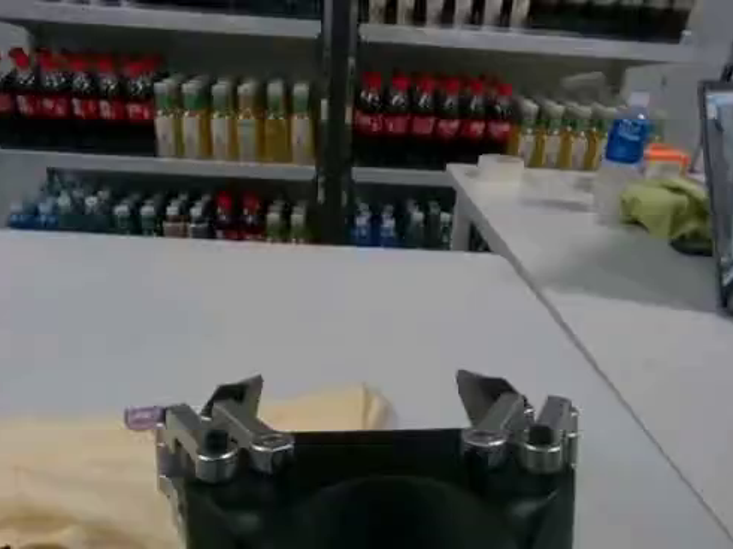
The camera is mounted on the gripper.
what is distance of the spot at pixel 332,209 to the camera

132.8 centimetres.

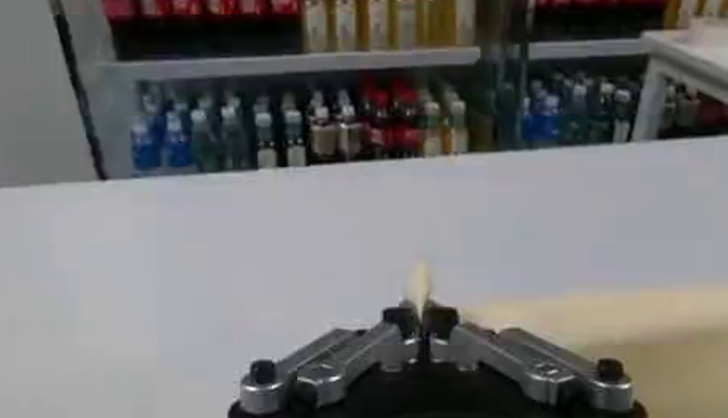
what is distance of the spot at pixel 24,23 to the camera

167.8 centimetres.

